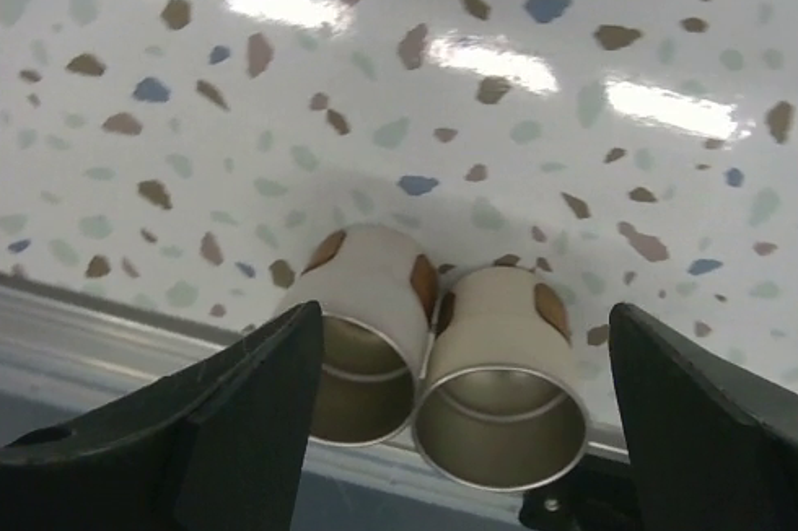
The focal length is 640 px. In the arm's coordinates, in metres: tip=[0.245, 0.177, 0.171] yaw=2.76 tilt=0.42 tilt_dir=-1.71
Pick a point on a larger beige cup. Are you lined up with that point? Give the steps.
Larger beige cup: pixel (499, 424)
Spot straight below the gripper: (505, 122)
Gap right in the image ≈ 0.002 m
Gap up in the image ≈ -0.146 m
Image right, in the arm's axes = (cos(yaw), sin(yaw)) = (cos(2.76), sin(2.76)) = (-0.928, 0.372)
Image up, in the arm's axes = (-sin(yaw), cos(yaw)) = (-0.372, -0.928)
Move = gap right × image right + gap up × image up = 0.002 × (-0.928, 0.372) + (-0.146) × (-0.372, -0.928) = (0.052, 0.136) m
Target = tip + move = (0.245, 0.177) + (0.052, 0.136) = (0.297, 0.313) m
Length of the move = √(0.052² + 0.136²) = 0.146 m
Lined up (within 0.02 m)? 0.146 ≥ 0.02, so no
